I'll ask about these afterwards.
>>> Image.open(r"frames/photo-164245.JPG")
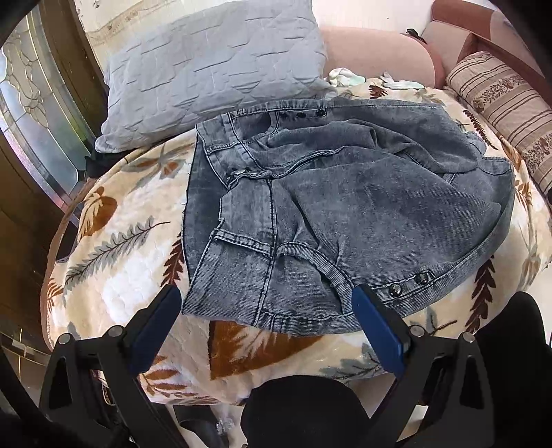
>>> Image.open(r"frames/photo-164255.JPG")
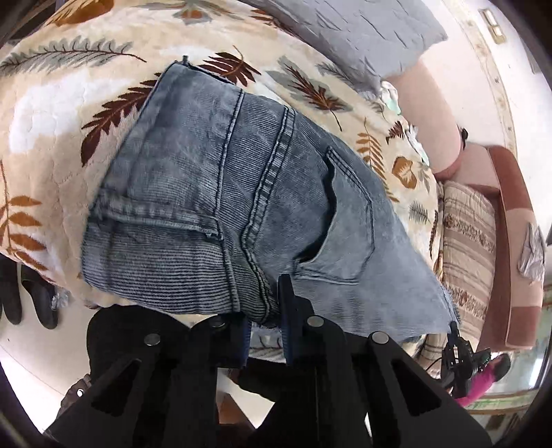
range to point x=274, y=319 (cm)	11.7
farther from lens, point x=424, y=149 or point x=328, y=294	point x=424, y=149
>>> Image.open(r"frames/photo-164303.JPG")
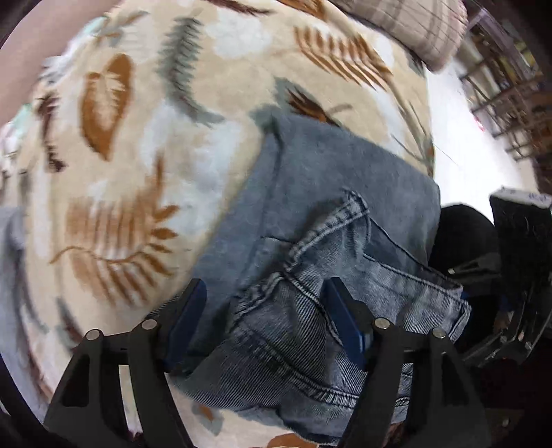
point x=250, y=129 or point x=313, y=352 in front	point x=313, y=352
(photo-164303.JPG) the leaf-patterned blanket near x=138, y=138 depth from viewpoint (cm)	17.3
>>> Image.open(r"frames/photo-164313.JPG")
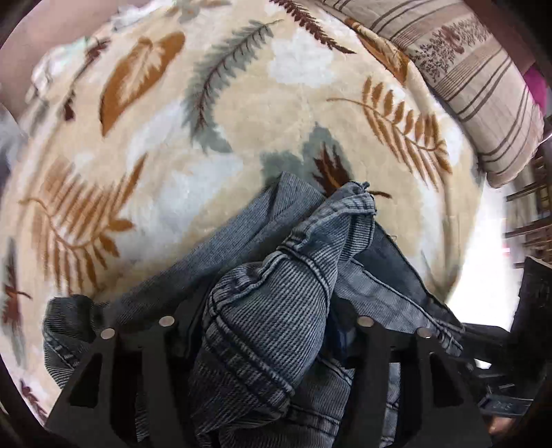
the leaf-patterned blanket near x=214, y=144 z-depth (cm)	14.4
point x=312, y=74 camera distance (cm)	18.2
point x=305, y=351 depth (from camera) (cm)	7.4
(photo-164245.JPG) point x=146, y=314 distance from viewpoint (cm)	7.4
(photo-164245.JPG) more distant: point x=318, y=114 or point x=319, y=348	point x=318, y=114
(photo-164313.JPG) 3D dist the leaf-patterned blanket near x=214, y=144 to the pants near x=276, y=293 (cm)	11.4
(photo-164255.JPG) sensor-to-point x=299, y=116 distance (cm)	19.5
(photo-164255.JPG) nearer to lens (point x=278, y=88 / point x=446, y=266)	point x=278, y=88
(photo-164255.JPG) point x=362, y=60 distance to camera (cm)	29.1
